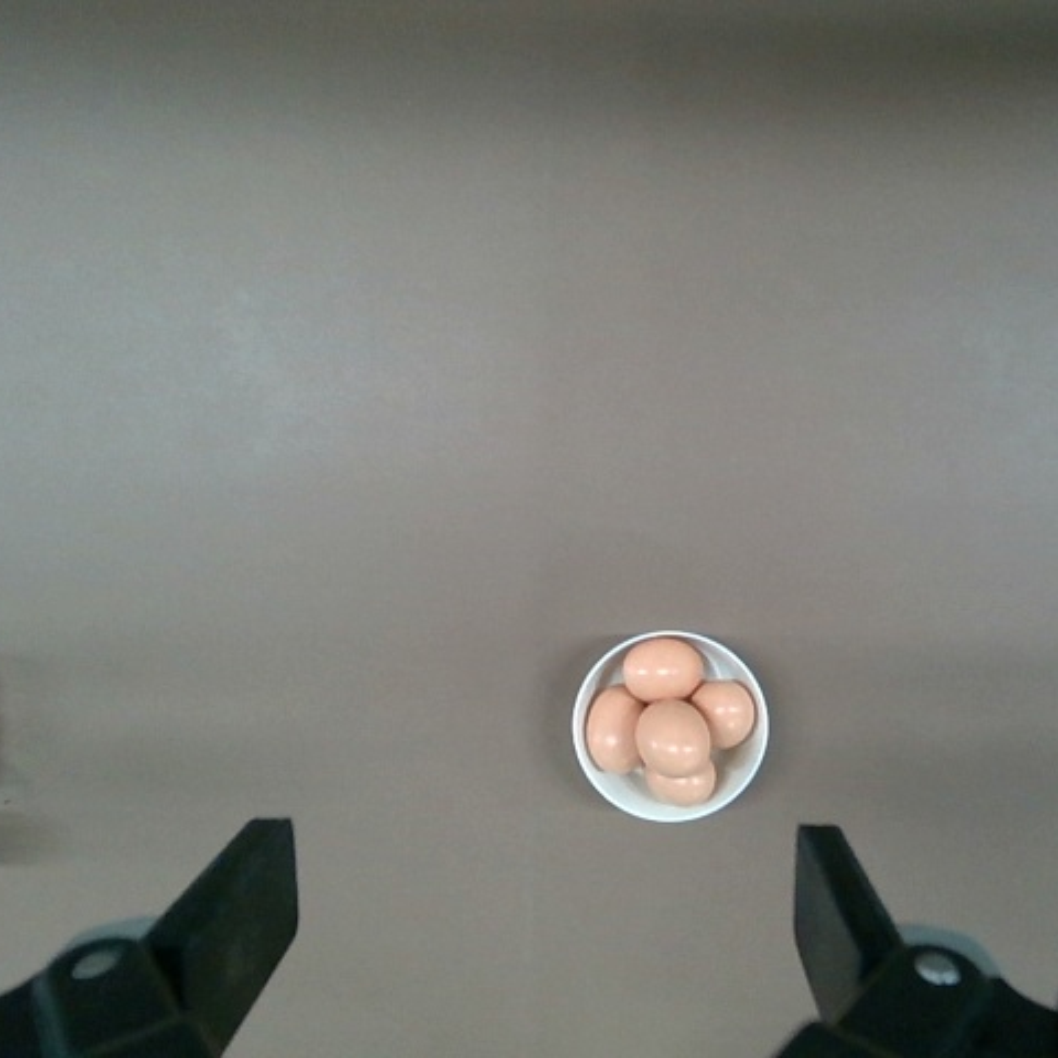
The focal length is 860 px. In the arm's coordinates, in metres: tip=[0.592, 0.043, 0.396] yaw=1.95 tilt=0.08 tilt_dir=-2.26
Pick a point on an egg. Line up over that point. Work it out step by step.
Egg: at (724, 704)
Spot straight below the gripper: (612, 598)
Offset right in the picture ~ 0.068 m
Offset up in the picture ~ -0.062 m
Picture right, in the arm's axes = (cos(yaw), sin(yaw)) = (cos(1.95), sin(1.95)) = (-0.370, 0.929)
Picture up, in the arm's axes = (-sin(yaw), cos(yaw)) = (-0.929, -0.370)
Move = offset right * picture right + offset up * picture up = 0.068 * (-0.370, 0.929) + (-0.062) * (-0.929, -0.370) = (0.032, 0.086) m
Goal = tip + move = (0.592, 0.043) + (0.032, 0.086) = (0.624, 0.129) m
Length of the move = sqrt(0.032**2 + 0.086**2) = 0.092 m
Lined up before moving (within 0.02 m)? 0.092 >= 0.02, so no
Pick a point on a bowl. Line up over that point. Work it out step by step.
Bowl: at (627, 792)
Spot straight below the gripper: (612, 598)
Offset right in the picture ~ 0.008 m
Offset up in the picture ~ -0.117 m
Picture right, in the arm's axes = (cos(yaw), sin(yaw)) = (cos(1.95), sin(1.95)) = (-0.370, 0.929)
Picture up, in the arm's axes = (-sin(yaw), cos(yaw)) = (-0.929, -0.370)
Move = offset right * picture right + offset up * picture up = 0.008 * (-0.370, 0.929) + (-0.117) * (-0.929, -0.370) = (0.106, 0.051) m
Goal = tip + move = (0.592, 0.043) + (0.106, 0.051) = (0.698, 0.094) m
Length of the move = sqrt(0.106**2 + 0.051**2) = 0.118 m
Lined up before moving (within 0.02 m)? 0.118 >= 0.02, so no
